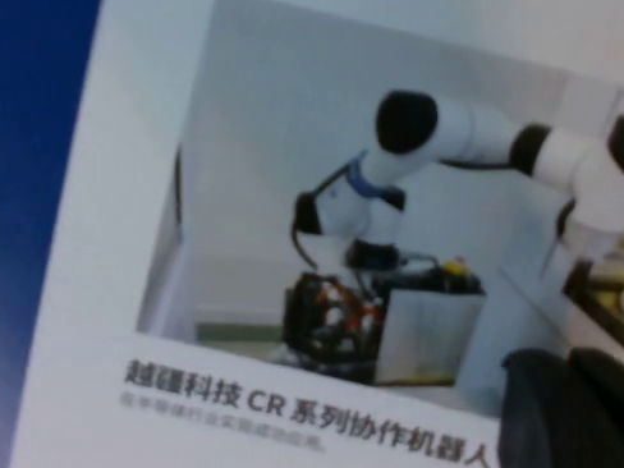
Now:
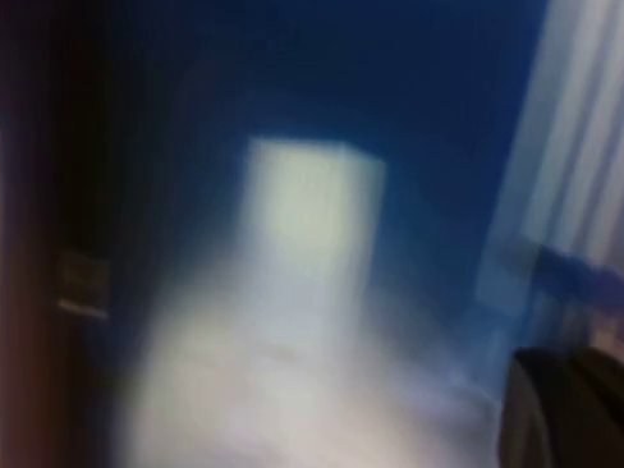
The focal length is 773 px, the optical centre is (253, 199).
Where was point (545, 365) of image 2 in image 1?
on the gripper
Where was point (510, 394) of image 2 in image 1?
on the gripper
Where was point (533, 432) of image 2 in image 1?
on the gripper
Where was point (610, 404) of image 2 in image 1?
on the gripper
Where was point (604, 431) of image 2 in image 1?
on the gripper
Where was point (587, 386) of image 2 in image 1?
on the gripper
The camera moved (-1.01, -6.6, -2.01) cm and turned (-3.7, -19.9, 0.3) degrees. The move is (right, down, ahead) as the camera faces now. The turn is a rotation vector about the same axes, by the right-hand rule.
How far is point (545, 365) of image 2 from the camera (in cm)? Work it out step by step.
In image 1: it moves with the camera, so can't triangulate
Depth ≈ 10.9 cm
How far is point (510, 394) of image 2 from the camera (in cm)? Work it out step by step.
In image 1: it moves with the camera, so can't triangulate
Depth ≈ 11.6 cm
